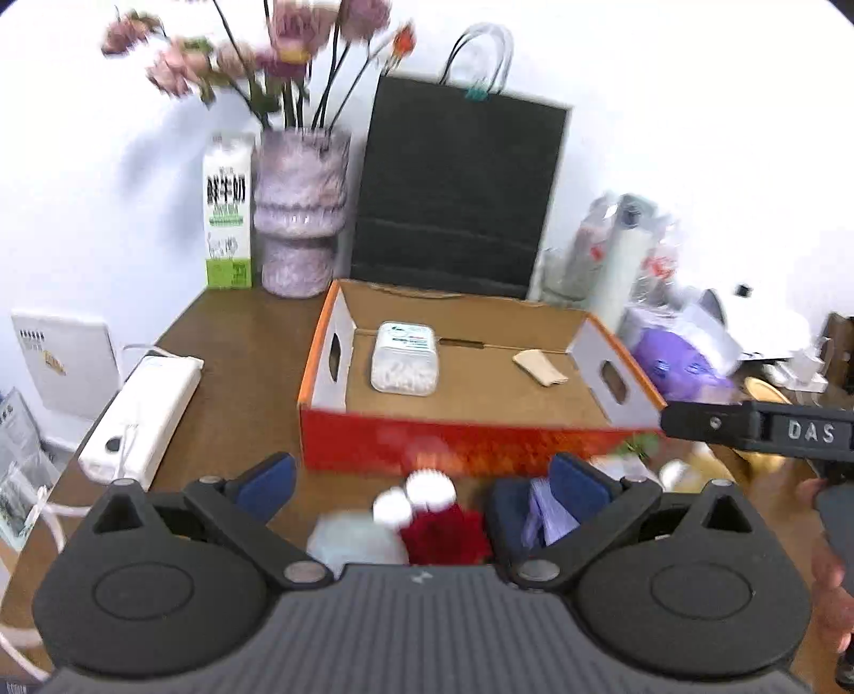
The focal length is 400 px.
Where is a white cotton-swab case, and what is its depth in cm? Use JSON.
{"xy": [404, 359], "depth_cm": 39.1}
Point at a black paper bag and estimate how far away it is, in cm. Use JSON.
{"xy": [459, 192], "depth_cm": 48.4}
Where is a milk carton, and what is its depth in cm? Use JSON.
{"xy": [227, 214], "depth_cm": 48.6}
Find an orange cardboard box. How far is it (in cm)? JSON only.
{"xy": [454, 446], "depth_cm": 29.1}
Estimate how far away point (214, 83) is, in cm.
33.5
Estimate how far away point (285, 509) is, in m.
0.269
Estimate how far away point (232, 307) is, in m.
0.505
